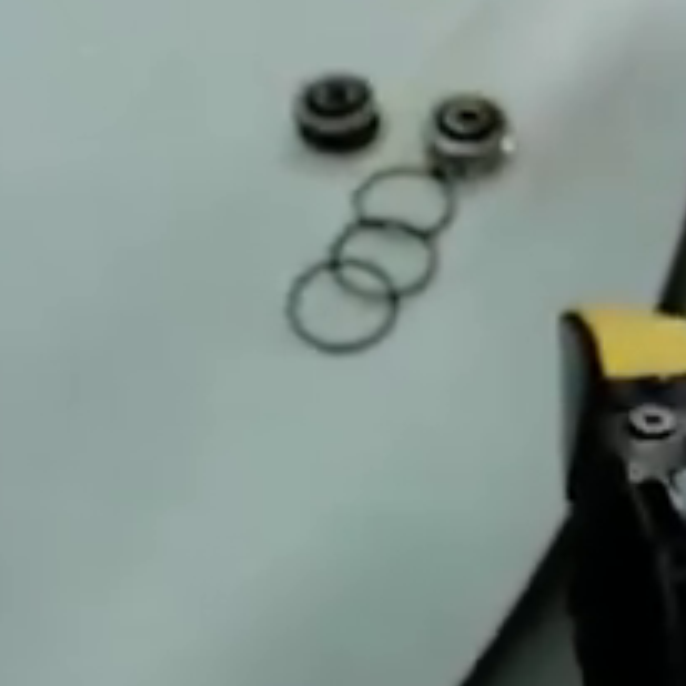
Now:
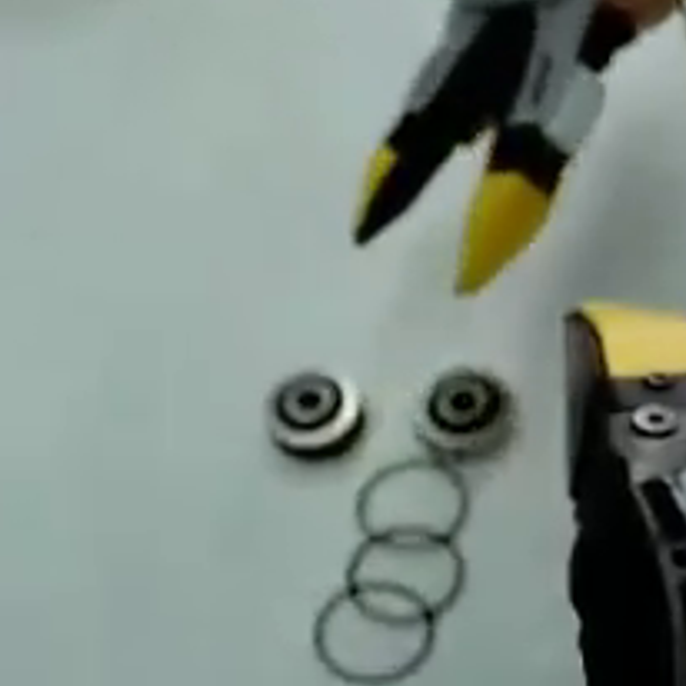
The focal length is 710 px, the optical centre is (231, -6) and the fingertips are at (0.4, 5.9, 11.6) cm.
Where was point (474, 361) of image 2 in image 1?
[483, 92]
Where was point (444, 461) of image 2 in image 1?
[441, 170]
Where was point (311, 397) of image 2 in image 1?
[338, 92]
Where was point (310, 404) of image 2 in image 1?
[336, 97]
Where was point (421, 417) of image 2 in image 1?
[429, 125]
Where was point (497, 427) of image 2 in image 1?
[493, 146]
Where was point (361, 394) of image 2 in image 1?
[380, 103]
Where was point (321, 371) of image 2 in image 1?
[351, 74]
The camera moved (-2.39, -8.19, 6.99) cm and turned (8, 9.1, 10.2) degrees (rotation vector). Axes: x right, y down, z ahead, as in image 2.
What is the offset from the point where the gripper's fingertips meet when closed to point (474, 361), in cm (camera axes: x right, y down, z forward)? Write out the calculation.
Match in image 1: (483, 92)
Lens distortion: too large to triangulate
Estimated depth ≈ 27.8 cm
Right of the camera ≈ 11.0 cm
Down from the camera ≈ 16.6 cm
Offset = (right, down, depth) - fingertips = (11.0, 16.6, 27.8) - (0.4, 5.9, 11.6) = (10.6, 10.7, 16.2) cm
Between the fingers? no
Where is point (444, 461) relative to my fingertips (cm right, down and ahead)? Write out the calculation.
Match in image 1: (441, 170)
Lens distortion: too large to triangulate
Estimated depth ≈ 23.7 cm
Right of the camera ≈ 8.8 cm
Down from the camera ≈ 19.2 cm
Offset = (right, down, depth) - fingertips = (8.8, 19.2, 23.7) - (0.4, 5.9, 11.6) = (8.4, 13.3, 12.1) cm
Between the fingers? no
